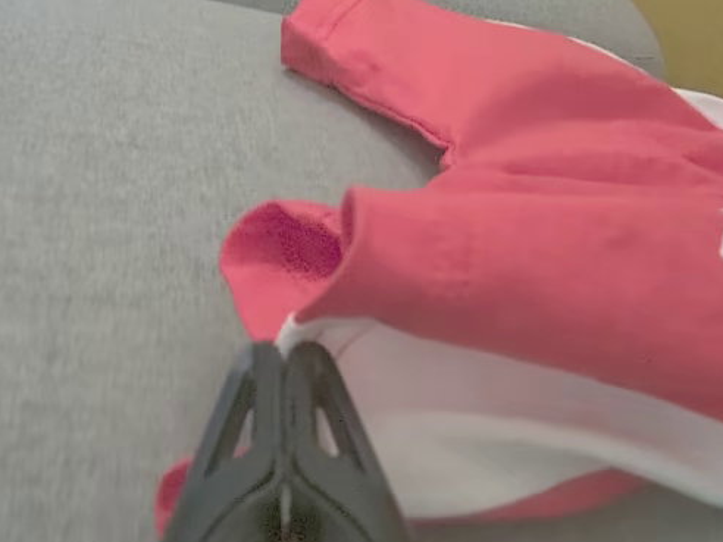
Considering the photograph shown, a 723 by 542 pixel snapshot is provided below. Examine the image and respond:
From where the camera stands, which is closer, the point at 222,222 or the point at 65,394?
the point at 65,394

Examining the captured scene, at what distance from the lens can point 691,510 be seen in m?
0.17

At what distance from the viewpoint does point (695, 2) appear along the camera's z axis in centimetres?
66.1

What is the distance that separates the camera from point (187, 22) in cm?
28.2

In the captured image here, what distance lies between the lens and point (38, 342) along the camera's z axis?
0.14 meters

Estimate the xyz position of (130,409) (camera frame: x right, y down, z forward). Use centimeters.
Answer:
(-4.7, 2.8, 14.0)

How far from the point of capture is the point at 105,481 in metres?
0.13

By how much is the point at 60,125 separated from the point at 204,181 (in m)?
0.04

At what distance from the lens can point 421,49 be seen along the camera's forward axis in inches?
10.43

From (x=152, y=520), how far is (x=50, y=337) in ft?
0.15

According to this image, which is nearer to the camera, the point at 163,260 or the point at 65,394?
the point at 65,394

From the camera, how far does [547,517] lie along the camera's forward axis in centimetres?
15.7

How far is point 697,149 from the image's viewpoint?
24.3cm

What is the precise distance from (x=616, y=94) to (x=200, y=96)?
0.457 ft

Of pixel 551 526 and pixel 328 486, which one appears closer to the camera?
pixel 328 486

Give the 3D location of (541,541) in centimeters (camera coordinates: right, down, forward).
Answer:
(3.8, 5.7, 15.3)

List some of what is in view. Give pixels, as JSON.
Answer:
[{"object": "leg hem", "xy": [288, 331]}]
